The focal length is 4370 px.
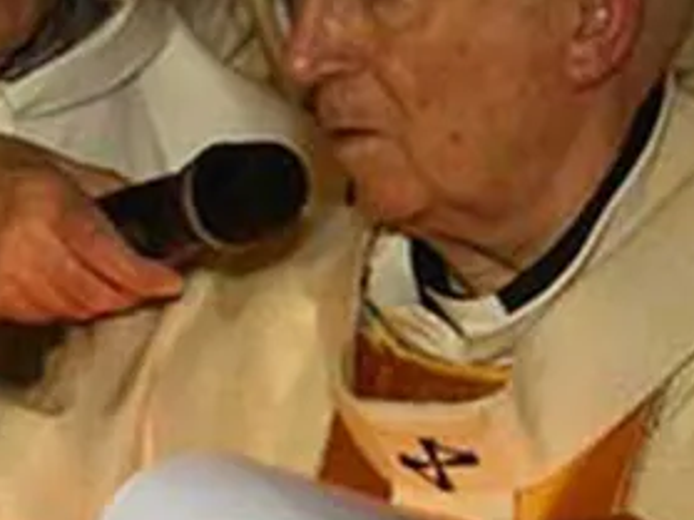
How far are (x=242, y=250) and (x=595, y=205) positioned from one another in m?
0.34

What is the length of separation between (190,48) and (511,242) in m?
1.12

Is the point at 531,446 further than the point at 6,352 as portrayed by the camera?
No

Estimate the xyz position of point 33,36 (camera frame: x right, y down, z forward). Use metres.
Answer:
(-0.29, -0.21, 4.05)

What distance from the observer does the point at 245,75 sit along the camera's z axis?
4260mm

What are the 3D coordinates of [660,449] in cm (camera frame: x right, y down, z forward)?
(22, 13, 309)

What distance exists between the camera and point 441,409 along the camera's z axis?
312cm

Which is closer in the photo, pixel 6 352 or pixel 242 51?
pixel 6 352

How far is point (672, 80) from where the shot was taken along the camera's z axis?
10.4ft

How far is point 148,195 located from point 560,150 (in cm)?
35

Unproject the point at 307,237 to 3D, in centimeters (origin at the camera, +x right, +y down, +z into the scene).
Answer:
(-3, -2, 336)

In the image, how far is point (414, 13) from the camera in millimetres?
3044

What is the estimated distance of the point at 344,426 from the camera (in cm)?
323

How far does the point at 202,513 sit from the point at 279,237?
925mm

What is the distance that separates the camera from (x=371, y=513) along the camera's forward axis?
2457mm

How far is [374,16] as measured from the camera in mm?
3050

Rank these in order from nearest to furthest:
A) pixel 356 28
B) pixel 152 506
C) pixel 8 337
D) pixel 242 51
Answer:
1. pixel 152 506
2. pixel 356 28
3. pixel 8 337
4. pixel 242 51

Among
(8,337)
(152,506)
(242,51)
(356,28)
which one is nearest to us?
(152,506)

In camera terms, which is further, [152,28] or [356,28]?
[152,28]

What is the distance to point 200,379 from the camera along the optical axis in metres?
3.33

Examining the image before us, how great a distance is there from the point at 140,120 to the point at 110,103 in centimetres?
3

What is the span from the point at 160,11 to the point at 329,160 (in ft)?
2.31

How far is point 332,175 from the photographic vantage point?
11.5 feet
